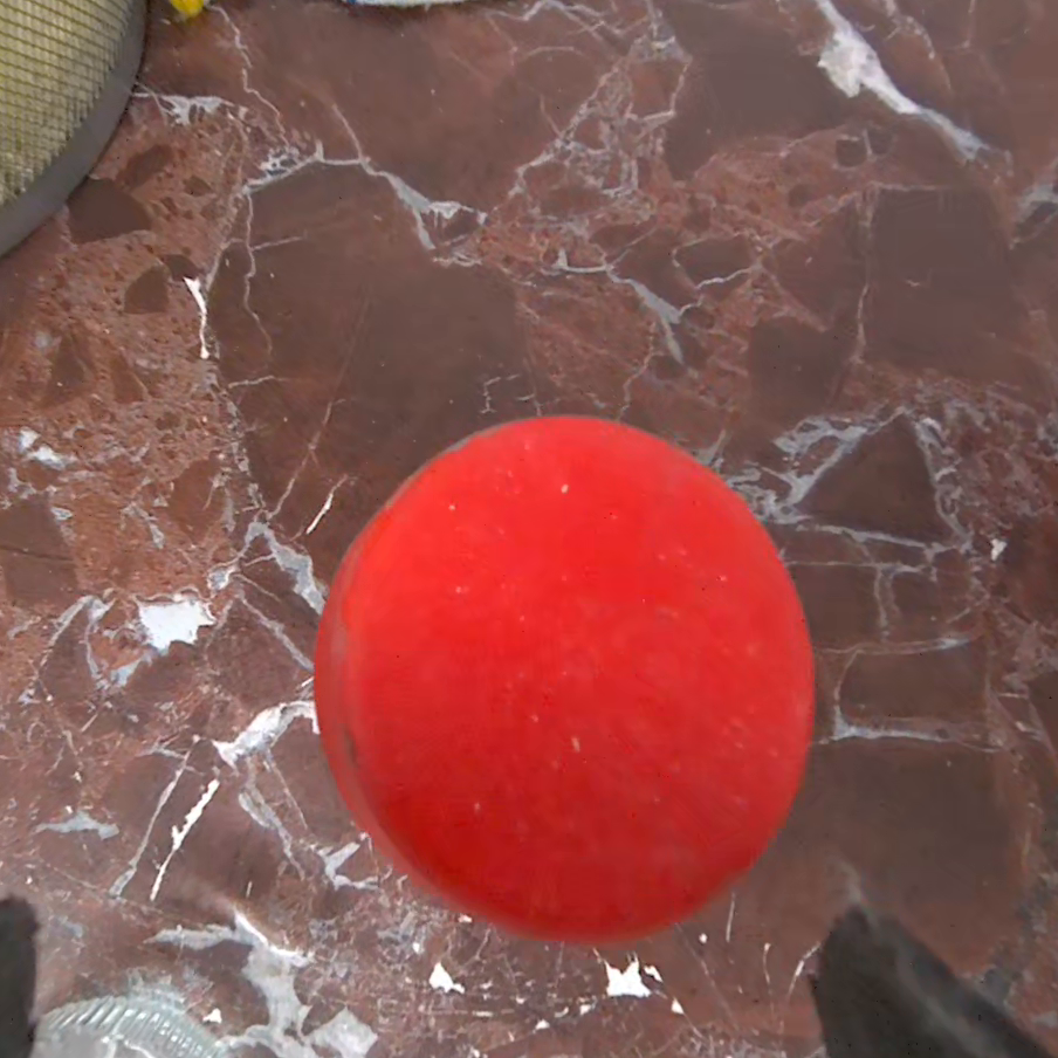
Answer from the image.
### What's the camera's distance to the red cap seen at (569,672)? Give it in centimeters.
10.3 centimeters

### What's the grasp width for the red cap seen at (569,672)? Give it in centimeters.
6.4 centimeters

